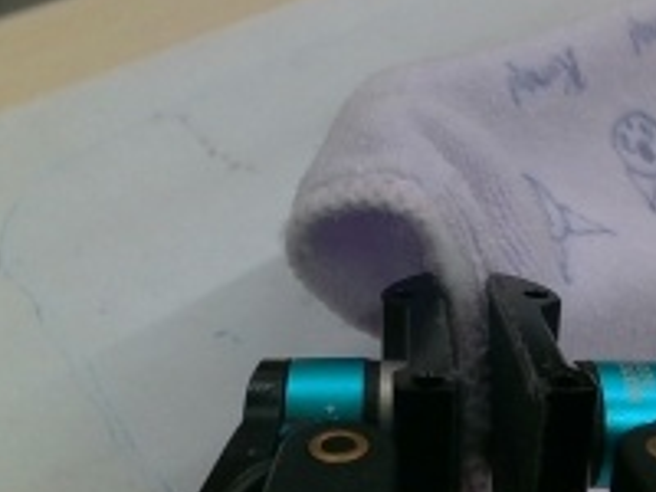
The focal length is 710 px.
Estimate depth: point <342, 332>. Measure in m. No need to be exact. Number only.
0.19

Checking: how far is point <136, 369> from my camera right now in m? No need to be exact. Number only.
0.19

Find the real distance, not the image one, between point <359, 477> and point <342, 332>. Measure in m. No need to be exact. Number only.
0.13

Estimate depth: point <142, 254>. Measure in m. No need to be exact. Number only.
0.21

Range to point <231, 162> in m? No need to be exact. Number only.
0.23

